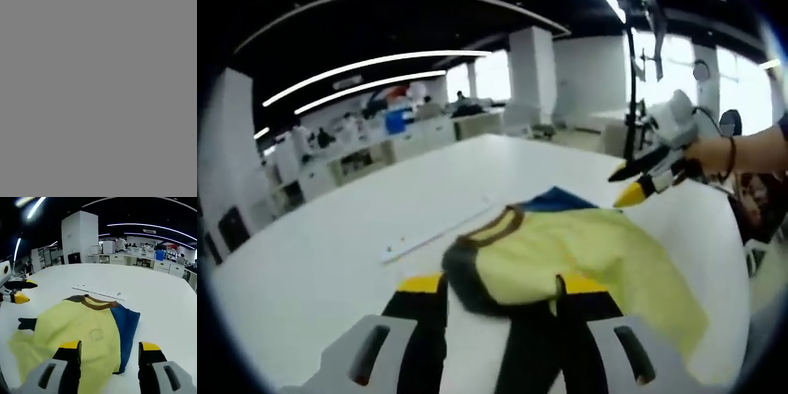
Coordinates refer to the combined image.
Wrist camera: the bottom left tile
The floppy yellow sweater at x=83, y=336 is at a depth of 0.19 metres.
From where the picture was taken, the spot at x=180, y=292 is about 0.32 metres away.
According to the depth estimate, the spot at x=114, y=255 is 2.05 metres from the camera.
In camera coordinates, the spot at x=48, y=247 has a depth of 4.94 metres.
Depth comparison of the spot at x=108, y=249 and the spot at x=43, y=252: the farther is the spot at x=43, y=252.
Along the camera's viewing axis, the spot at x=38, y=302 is 0.37 metres out.
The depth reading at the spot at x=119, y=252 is 2.56 metres.
